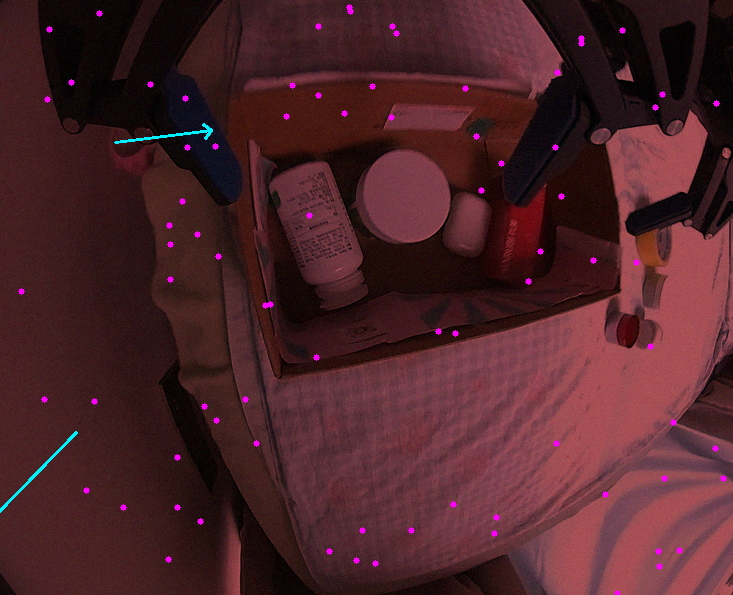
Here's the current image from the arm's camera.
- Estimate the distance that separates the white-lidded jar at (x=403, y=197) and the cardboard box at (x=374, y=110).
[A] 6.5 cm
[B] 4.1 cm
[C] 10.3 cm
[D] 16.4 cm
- [A] 6.5 cm
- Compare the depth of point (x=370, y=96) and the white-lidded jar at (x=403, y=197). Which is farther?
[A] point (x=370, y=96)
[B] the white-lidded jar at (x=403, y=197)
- [B] the white-lidded jar at (x=403, y=197)
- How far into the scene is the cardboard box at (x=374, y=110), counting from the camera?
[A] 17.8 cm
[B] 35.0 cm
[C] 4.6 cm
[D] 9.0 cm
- [A] 17.8 cm
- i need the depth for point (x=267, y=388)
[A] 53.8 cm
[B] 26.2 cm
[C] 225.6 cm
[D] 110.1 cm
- [B] 26.2 cm
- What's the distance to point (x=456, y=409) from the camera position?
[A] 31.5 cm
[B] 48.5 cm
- [A] 31.5 cm
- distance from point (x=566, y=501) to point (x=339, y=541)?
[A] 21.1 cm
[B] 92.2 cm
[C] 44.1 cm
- [C] 44.1 cm
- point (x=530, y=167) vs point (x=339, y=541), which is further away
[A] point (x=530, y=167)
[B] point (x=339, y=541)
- [B] point (x=339, y=541)
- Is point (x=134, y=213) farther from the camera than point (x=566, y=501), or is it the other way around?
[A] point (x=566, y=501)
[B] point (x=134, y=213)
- [A] point (x=566, y=501)
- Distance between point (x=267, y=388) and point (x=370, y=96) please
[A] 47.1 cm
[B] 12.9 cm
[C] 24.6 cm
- [C] 24.6 cm
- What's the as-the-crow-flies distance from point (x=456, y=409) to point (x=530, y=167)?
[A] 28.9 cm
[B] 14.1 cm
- [A] 28.9 cm
